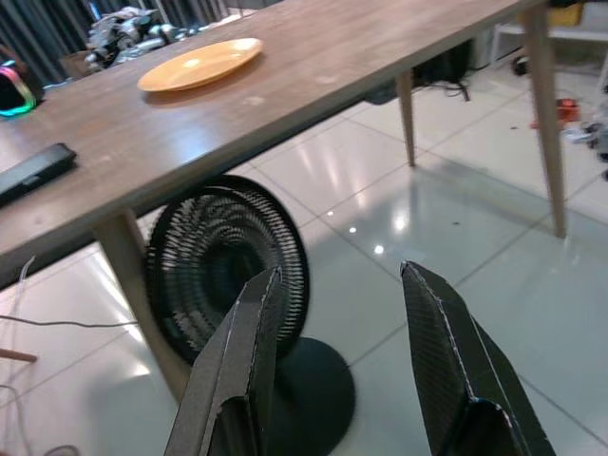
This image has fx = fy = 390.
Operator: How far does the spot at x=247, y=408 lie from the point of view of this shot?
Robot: Close to 6.7 cm.
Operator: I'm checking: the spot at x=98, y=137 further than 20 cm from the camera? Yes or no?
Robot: Yes
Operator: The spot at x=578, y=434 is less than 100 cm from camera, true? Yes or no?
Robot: Yes
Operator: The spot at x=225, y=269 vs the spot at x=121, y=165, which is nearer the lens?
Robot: Should be the spot at x=121, y=165.
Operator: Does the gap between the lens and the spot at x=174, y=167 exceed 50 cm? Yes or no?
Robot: No
